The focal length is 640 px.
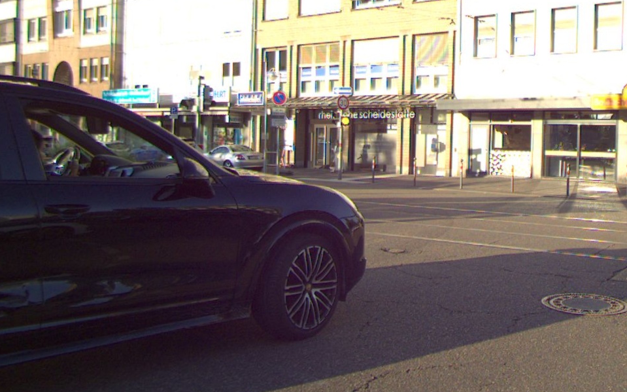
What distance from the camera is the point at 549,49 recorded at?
2418 centimetres

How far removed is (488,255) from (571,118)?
712 inches

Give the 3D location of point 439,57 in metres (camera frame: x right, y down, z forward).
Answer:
(5.62, -5.97, 28.20)

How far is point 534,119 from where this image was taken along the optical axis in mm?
24786

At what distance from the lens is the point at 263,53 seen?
3634 centimetres

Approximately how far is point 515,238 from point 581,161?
67.1ft

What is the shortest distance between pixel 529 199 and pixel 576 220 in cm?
476

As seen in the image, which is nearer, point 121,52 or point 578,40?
point 578,40

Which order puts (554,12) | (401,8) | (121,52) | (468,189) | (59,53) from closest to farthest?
(468,189)
(554,12)
(401,8)
(121,52)
(59,53)

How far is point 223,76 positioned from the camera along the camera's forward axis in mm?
38652

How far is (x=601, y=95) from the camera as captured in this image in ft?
69.4

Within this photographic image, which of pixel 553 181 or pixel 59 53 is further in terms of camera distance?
pixel 59 53

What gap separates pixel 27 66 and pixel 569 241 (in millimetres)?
53378

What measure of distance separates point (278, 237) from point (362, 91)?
26944 millimetres

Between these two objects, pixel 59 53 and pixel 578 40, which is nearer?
pixel 578 40

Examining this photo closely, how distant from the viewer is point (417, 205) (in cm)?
1379

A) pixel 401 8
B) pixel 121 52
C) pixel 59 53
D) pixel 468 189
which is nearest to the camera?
pixel 468 189

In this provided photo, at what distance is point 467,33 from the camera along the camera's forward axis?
88.0 feet

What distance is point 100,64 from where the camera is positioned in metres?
46.8

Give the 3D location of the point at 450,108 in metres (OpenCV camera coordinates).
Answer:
(6.01, -3.67, 27.81)

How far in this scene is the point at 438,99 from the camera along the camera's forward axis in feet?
85.3

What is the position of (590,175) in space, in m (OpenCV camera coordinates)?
(10.60, -0.67, 23.33)

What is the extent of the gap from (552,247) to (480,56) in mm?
19585
